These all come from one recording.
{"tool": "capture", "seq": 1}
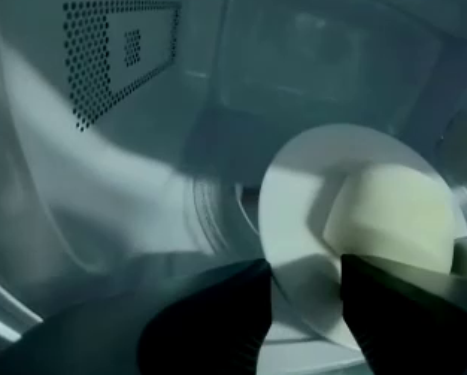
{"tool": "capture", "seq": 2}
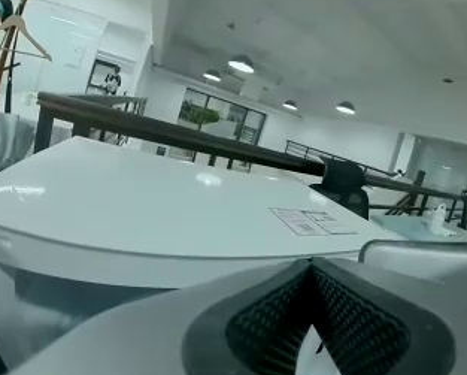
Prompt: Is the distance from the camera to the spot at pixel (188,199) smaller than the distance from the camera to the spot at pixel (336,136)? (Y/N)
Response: Y.

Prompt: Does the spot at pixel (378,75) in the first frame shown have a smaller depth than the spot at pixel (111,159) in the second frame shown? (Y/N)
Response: Y.

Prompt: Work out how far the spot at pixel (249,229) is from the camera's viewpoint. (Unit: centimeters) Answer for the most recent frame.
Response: 20.6 centimetres.

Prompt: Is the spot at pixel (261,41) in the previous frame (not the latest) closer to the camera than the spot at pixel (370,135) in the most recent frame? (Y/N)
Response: Y.

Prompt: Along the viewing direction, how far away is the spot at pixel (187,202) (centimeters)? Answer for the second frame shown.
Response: 23.1 centimetres.

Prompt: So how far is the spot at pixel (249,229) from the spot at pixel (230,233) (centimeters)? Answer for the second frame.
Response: 2.3 centimetres.

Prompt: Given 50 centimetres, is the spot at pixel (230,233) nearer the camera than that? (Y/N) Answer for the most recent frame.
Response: Y.

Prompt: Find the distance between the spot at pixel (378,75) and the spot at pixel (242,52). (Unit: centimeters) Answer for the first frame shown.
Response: 16.2 centimetres.

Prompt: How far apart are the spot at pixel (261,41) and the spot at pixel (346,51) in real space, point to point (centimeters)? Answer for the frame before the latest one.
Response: 9.6 centimetres.

